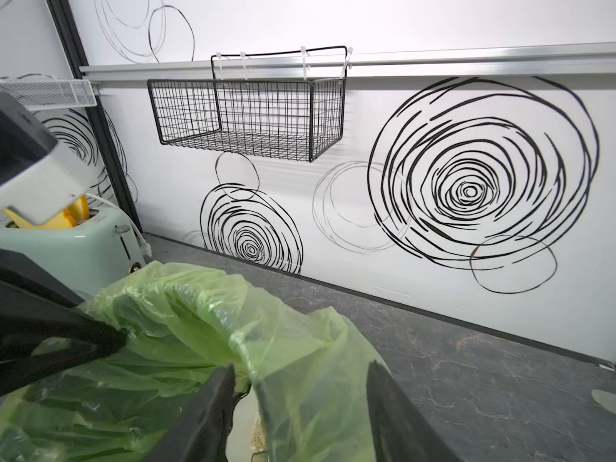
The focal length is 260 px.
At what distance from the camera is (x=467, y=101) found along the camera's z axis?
1.304 ft

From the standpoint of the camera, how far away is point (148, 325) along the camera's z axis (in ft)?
0.555

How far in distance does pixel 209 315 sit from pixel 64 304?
0.102 meters

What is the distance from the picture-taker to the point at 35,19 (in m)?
0.549

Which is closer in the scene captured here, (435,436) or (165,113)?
(435,436)

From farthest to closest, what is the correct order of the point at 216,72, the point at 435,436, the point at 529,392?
the point at 216,72 > the point at 529,392 > the point at 435,436

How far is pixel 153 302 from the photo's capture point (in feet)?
0.518

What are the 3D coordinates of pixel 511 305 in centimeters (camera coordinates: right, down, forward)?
(38.1, 13.0, 49.8)

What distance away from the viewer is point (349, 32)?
0.409 meters

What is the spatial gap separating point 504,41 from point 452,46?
0.202 ft

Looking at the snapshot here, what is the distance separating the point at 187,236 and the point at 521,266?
800mm

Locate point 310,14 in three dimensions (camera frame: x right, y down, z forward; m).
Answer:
(0.003, -0.328, 0.418)

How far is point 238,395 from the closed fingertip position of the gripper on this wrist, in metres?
0.178

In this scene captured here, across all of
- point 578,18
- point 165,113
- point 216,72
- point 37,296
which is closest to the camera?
point 37,296

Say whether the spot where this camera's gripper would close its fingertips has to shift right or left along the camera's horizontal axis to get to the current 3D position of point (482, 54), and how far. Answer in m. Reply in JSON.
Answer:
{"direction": "right", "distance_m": 0.230}

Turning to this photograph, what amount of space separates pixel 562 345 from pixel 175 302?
0.661 meters

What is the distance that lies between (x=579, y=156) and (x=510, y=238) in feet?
0.461

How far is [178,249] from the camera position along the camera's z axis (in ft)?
2.366

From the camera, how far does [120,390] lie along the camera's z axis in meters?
0.175

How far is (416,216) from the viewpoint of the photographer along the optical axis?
500 millimetres

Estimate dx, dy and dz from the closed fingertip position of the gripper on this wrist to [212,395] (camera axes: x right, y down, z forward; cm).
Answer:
(-2.6, -0.5, -1.9)

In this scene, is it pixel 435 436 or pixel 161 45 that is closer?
pixel 435 436

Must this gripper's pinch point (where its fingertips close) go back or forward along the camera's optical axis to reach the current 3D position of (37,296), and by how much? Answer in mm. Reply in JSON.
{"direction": "forward", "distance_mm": 44}

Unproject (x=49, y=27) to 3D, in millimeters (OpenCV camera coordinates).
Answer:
(-596, -437, 572)

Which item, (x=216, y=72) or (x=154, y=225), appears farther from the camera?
(x=154, y=225)

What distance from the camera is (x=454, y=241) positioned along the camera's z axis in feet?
1.612
